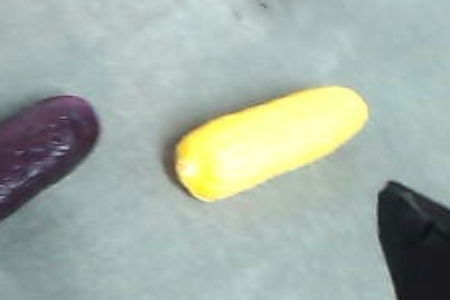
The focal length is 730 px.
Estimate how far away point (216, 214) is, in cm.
40.9
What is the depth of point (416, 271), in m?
0.117
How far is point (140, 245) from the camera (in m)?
0.388
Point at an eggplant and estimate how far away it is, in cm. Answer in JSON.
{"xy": [41, 145], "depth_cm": 36.2}
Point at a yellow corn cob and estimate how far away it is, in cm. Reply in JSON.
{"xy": [245, 148], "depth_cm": 39.2}
